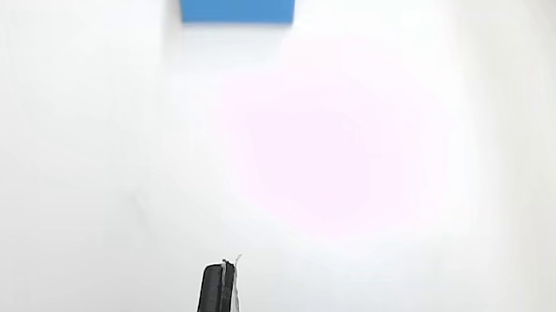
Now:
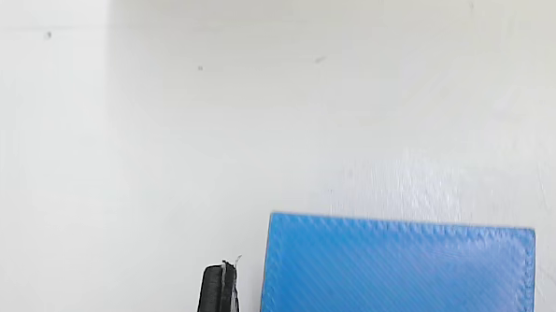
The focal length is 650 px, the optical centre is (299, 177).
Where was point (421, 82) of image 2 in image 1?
out of view
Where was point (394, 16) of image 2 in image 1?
out of view
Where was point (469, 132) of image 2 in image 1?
out of view
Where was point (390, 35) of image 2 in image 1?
out of view
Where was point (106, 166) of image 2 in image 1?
out of view
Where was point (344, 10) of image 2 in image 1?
out of view
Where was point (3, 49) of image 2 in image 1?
out of view
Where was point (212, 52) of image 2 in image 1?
out of view
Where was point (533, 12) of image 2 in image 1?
out of view
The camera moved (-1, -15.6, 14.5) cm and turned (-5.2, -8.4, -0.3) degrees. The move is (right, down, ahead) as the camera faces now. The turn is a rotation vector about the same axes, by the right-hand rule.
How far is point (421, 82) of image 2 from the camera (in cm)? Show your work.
Same point in image 1: out of view, so can't triangulate
Estimated depth ≈ 20.7 cm
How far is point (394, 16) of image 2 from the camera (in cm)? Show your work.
Same point in image 1: out of view, so can't triangulate
Estimated depth ≈ 21.6 cm
